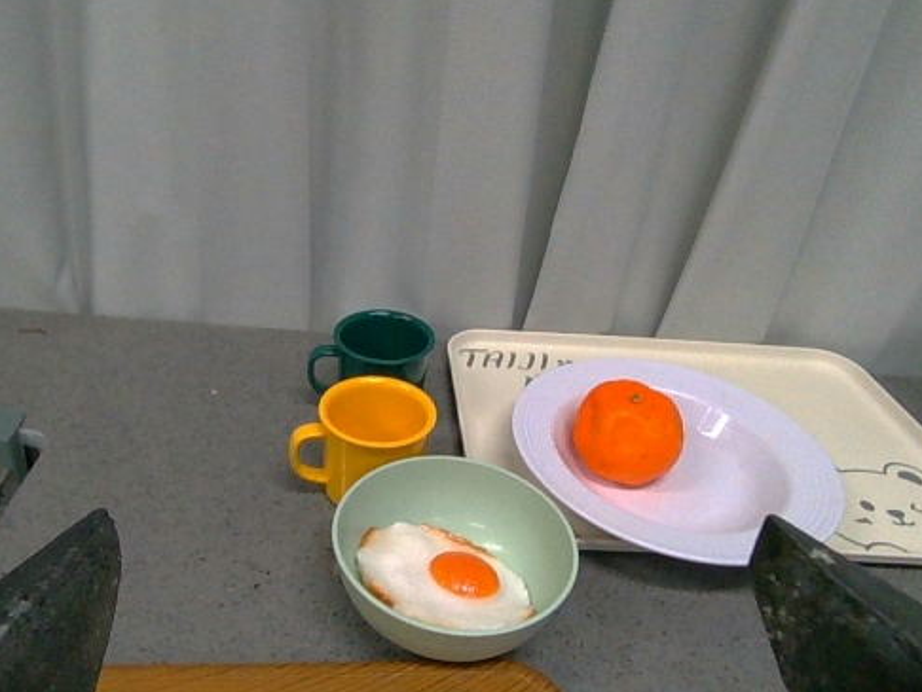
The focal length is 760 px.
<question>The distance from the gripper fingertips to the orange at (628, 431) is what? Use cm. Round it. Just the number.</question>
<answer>44</answer>
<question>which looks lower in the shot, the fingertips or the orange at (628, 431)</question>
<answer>the fingertips</answer>
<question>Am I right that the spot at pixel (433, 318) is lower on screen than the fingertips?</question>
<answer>no</answer>
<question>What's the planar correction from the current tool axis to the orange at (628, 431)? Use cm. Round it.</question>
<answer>right: 17 and down: 21</answer>
